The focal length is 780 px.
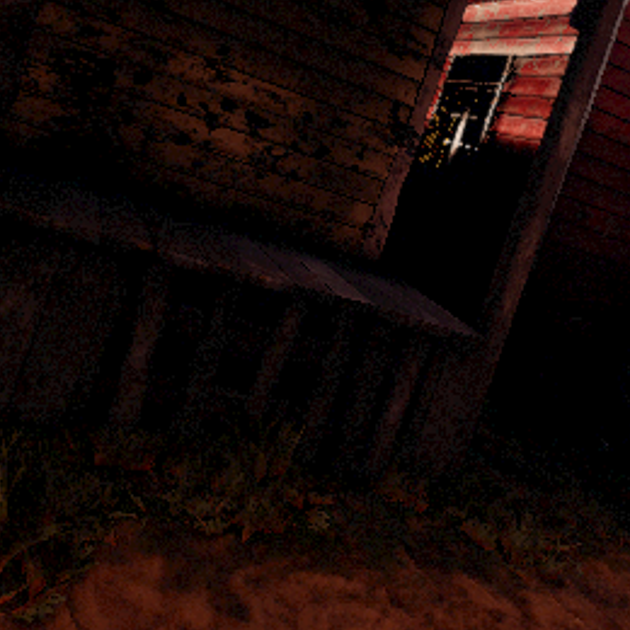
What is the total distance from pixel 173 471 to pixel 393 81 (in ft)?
11.5

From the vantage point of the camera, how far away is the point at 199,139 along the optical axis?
5695 mm

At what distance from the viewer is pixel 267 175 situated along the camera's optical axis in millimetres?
5940

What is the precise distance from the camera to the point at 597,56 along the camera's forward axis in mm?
4384

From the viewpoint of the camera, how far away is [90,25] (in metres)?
5.23

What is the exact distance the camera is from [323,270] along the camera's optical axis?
493 centimetres

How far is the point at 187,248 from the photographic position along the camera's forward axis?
163 inches

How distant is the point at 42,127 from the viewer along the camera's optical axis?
17.6 feet

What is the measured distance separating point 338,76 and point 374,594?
147 inches

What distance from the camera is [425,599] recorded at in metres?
3.75

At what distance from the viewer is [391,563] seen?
3.95m

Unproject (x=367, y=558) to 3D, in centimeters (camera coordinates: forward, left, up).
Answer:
(394, -26, -108)

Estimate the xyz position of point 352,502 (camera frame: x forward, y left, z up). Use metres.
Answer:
(4.47, -0.22, -0.94)

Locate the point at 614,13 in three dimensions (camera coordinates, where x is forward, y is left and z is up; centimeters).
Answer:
(433, -182, 183)

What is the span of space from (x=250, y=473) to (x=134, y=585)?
3.38 feet
